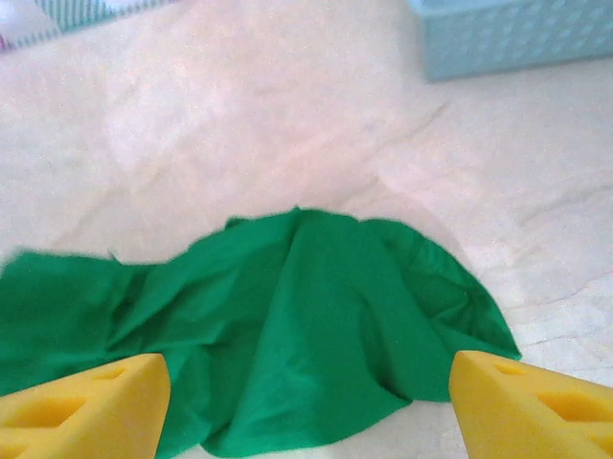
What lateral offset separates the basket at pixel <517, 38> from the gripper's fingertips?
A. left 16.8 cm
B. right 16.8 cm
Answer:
B
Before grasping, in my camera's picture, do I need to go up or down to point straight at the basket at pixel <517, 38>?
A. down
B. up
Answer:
B
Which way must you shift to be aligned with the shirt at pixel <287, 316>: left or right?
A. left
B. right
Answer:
A
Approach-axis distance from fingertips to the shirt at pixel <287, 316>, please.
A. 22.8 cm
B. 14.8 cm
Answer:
B
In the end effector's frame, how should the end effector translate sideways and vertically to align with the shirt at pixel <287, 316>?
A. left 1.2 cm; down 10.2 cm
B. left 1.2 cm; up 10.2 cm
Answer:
A
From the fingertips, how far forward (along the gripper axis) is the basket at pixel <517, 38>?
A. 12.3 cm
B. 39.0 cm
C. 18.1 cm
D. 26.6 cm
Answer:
D
